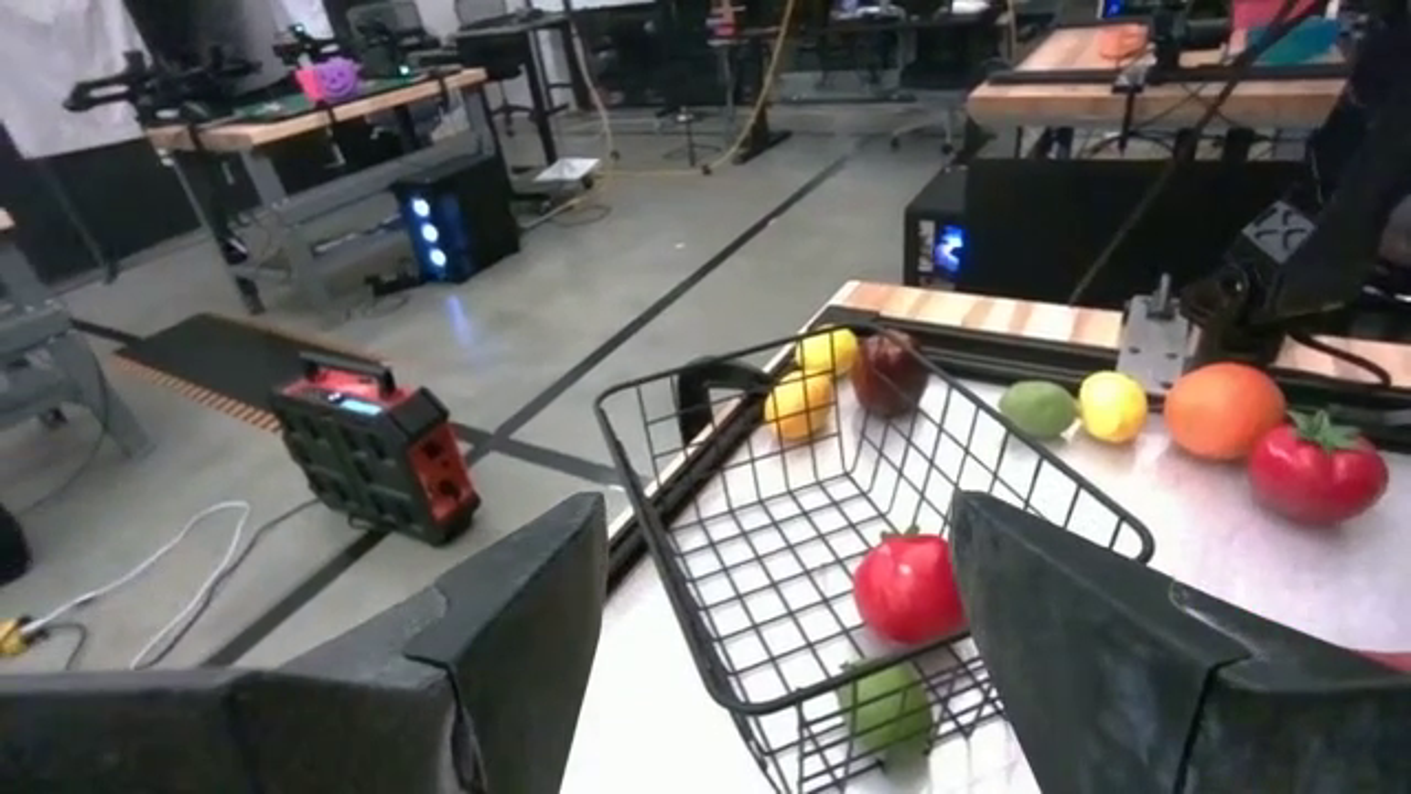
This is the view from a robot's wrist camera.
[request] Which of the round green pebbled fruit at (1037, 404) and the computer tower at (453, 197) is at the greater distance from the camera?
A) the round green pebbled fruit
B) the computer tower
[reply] B
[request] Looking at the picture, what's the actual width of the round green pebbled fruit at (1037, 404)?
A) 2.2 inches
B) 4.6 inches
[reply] A
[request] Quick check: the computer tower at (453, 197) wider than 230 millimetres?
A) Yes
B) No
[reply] A
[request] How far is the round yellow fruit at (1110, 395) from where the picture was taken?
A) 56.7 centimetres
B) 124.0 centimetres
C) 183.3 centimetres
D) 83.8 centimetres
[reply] A
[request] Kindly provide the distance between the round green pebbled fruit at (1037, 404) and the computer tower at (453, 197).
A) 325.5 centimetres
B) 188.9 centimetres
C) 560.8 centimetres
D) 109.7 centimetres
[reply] A
